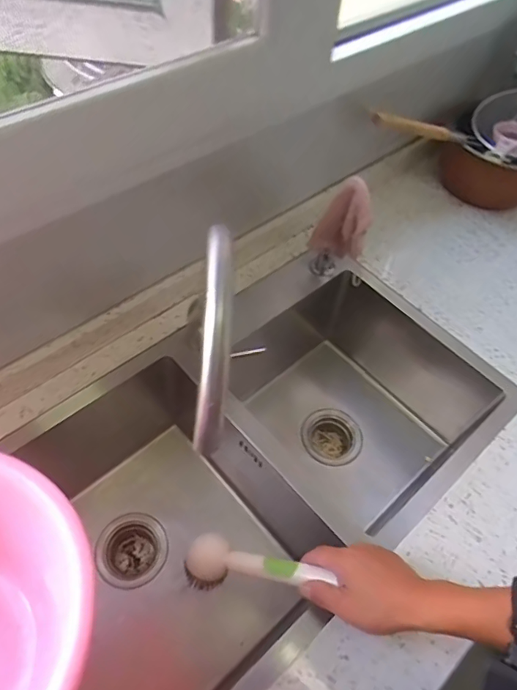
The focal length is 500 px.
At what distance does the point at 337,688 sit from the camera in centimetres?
51.8

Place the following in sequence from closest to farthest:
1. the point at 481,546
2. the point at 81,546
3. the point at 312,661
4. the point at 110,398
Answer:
1. the point at 81,546
2. the point at 312,661
3. the point at 481,546
4. the point at 110,398

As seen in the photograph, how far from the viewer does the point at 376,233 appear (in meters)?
0.907

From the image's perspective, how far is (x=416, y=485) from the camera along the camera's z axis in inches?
34.35

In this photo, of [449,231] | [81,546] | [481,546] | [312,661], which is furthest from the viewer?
[449,231]

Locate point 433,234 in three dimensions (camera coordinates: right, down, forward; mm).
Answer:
(318, -201, 899)

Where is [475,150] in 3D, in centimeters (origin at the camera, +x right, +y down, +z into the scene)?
(38.4, -34.4, 87.7)

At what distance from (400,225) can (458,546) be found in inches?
22.02

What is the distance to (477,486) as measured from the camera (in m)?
0.656

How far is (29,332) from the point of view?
25.89 inches

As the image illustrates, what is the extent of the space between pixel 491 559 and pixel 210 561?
34.4 centimetres

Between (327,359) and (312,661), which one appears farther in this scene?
(327,359)

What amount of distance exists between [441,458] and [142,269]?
23.85 inches

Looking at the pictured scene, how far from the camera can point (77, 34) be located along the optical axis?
22.45 inches

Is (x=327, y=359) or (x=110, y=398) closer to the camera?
(x=327, y=359)

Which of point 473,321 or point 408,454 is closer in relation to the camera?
point 473,321

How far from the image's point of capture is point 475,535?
2.034 feet

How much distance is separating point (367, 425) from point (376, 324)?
29.8 centimetres

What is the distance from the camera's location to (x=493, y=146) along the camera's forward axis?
862mm

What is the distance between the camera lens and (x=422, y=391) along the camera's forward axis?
1.019 m

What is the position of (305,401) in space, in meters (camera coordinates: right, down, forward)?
(0.116, 0.140, 1.236)

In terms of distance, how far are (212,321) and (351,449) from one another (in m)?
0.596

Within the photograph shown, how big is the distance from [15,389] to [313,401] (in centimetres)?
73.3
